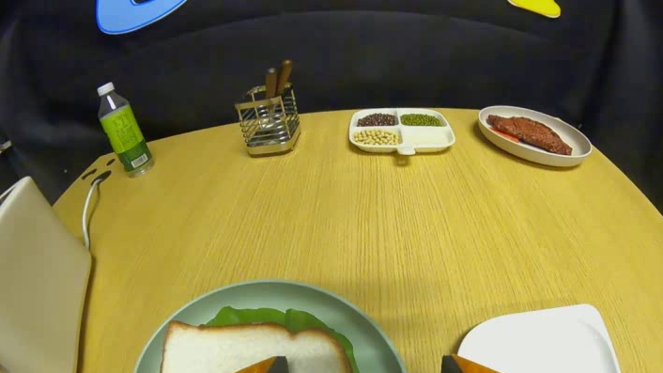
The z-distance from the camera to pixel column 461, row 71 is 0.57 m.
Taking depth into account, the bread slice at column 243, row 357 and the light wooden table at column 416, row 224 are 0.22 m apart.
The camera's distance to the bread slice at column 243, row 357 comes out to 0.16 m.
The light wooden table at column 416, row 224 is at a depth of 0.30 m.
Going straight from pixel column 537, row 172 to pixel column 461, row 71 covers 0.33 m.
Straight-line distance, pixel column 241, row 139 to pixel column 281, row 191: 0.22 m.
The actual distance between pixel column 433, row 221 and pixel column 570, row 68 is close to 0.64 m.
The camera's distance to pixel column 570, row 68 comes out to 0.52 m.
